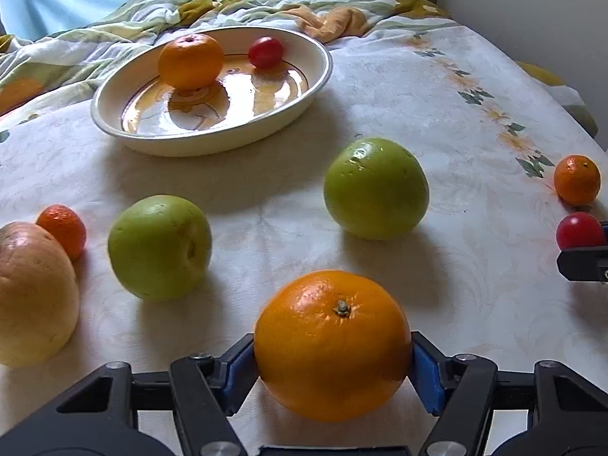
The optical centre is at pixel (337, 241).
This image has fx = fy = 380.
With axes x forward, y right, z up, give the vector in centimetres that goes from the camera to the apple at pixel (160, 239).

[15.3, -7.4, 0.6]

